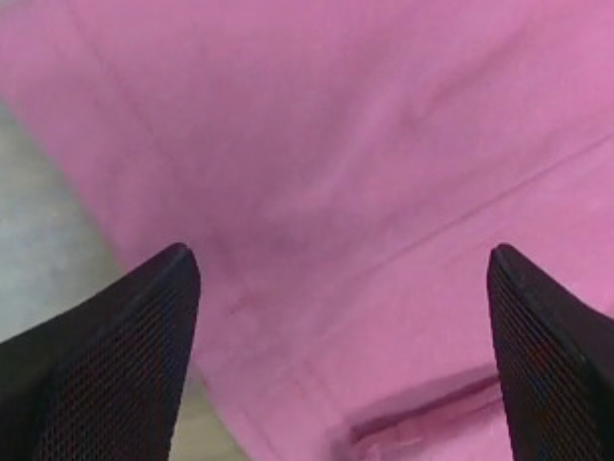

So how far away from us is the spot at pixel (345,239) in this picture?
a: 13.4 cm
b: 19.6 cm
b
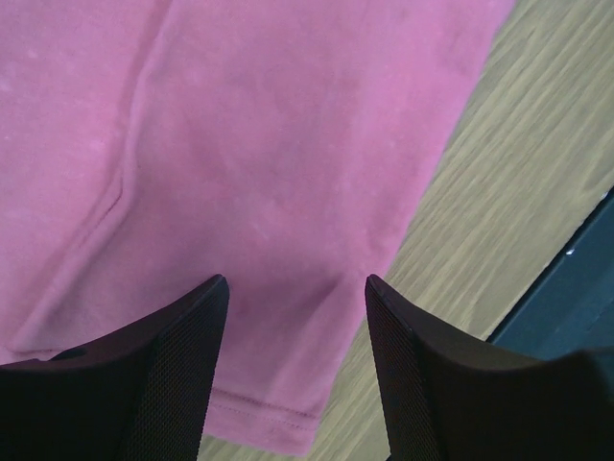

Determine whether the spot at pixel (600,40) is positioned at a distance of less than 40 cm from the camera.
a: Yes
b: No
a
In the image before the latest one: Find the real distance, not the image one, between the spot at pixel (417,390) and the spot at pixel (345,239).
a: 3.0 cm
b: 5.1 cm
b
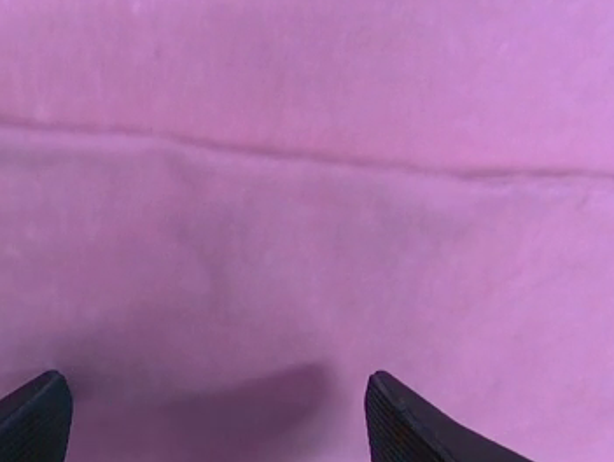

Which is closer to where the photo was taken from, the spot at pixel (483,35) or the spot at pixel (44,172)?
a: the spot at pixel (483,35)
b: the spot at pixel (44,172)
b
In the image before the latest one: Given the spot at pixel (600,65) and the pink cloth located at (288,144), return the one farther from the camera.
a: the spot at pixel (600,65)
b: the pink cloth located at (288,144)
a
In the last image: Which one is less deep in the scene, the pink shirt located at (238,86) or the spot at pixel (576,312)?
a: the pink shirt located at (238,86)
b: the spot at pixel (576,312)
a
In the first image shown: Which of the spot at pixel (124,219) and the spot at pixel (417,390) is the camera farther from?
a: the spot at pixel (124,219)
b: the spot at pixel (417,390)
b
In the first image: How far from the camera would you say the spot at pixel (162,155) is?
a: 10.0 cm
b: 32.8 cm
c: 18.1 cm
c
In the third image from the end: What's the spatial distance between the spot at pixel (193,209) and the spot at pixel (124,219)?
1.6 cm.
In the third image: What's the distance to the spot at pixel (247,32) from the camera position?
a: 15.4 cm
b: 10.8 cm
a
